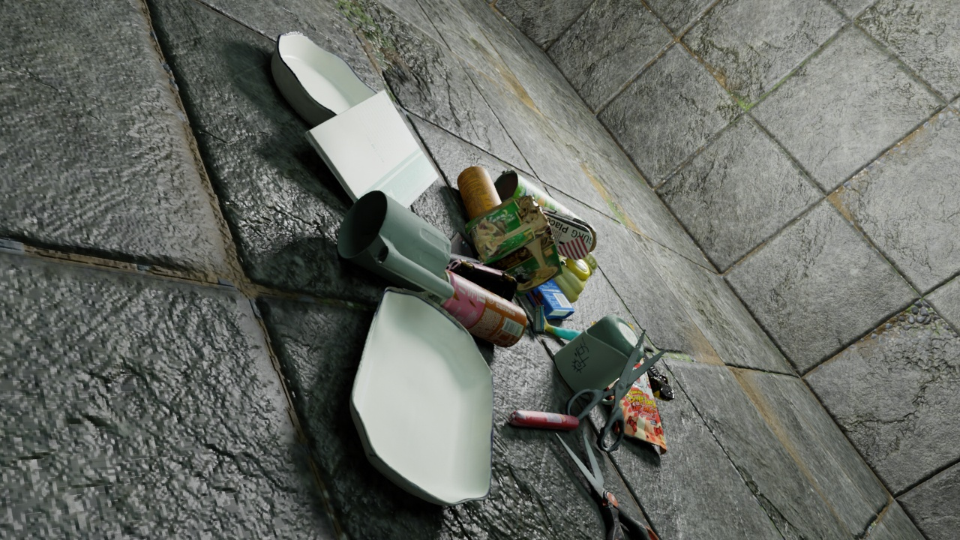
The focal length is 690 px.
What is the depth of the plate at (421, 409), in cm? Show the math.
Edges: (416, 293), (416, 496)
Real size ≈ 19.6 cm
Size in the image = 496 - 293 = 203 px
Depth = focal length * real size / size in the image = 690 * 19.6 / 203 = 66.6 cm
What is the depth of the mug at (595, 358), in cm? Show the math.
Edges: (565, 382), (632, 329)
Real size ≈ 12.3 cm
Size in the image = sqrt((632 - 565)^2 + (382 - 329)^2) = 85 px
Depth = focal length * real size / size in the image = 690 * 12.3 / 85 = 99.8 cm
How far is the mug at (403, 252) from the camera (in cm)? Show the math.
Edges: (337, 234), (454, 290)
Real size ≈ 14.3 cm
Size in the image = sqrt((454 - 337)^2 + (290 - 234)^2) = 130 px
Depth = focal length * real size / size in the image = 690 * 14.3 / 130 = 75.9 cm
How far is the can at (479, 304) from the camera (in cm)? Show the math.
Edges: (446, 299), (520, 338)
Real size ≈ 10.3 cm
Size in the image = sqrt((520 - 446)^2 + (338 - 299)^2) = 84 px
Depth = focal length * real size / size in the image = 690 * 10.3 / 84 = 84.6 cm
